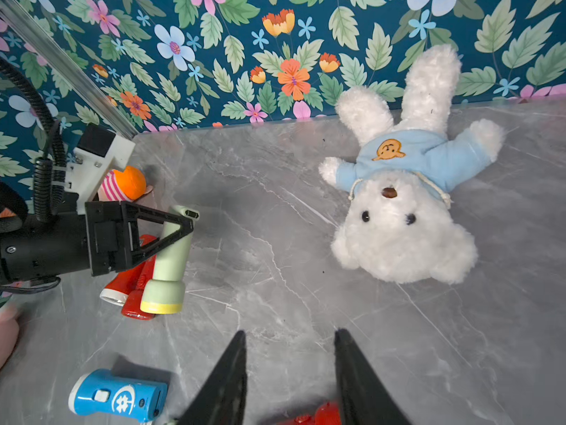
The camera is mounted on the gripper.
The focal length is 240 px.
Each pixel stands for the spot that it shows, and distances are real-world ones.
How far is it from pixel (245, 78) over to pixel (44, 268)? In the real scene, pixel (245, 78) and pixel (44, 268) are separated by 45.7 centimeters, point to point.
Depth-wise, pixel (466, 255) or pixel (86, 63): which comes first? Weighing pixel (466, 255) against pixel (86, 63) for camera distance, the nearer is pixel (466, 255).
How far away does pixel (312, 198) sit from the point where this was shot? The distance between the lens and pixel (312, 198) is 41.6 centimeters.
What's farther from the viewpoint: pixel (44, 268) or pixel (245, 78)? Comparing how far pixel (44, 268) and pixel (245, 78) are from the camera, the farther is pixel (245, 78).
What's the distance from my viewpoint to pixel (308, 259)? Pixel (308, 259) appears at a camera distance of 36.0 centimeters.
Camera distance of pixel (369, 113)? The range from the camera to pixel (369, 113) is 36.7 centimeters.
